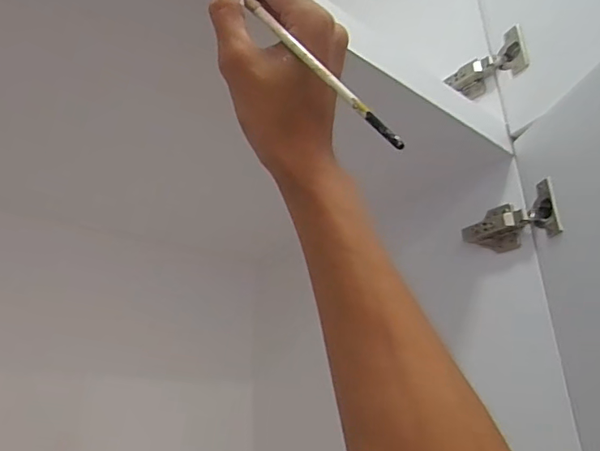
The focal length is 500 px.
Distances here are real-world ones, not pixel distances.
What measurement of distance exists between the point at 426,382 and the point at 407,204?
461 millimetres

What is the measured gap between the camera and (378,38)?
2.417 feet

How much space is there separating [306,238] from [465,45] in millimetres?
507

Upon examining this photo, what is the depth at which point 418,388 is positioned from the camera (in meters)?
0.234

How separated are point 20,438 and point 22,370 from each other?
0.284ft

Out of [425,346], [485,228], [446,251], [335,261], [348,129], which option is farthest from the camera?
[348,129]

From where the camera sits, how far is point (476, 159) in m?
0.617

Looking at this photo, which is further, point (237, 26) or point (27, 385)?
point (27, 385)

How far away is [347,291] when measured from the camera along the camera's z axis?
0.861 ft

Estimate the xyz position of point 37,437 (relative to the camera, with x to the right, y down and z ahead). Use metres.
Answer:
(-0.350, 0.283, 0.663)

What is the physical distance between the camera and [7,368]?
2.144 feet

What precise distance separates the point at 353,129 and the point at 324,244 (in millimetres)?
468

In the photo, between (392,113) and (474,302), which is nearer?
(474,302)

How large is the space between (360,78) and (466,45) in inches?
5.77

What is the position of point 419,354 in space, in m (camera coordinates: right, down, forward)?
(0.058, 0.063, 0.240)

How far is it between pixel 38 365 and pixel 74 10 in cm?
48.9

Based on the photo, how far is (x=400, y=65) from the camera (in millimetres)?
706

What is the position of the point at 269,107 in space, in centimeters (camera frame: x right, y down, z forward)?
(-1.8, -6.8, 28.7)

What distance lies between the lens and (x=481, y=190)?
0.611 metres

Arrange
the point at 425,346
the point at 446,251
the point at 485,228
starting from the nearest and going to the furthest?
the point at 425,346
the point at 485,228
the point at 446,251

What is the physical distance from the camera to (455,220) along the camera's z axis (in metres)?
0.629

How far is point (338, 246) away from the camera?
26.8cm

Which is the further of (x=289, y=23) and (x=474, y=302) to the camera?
(x=474, y=302)
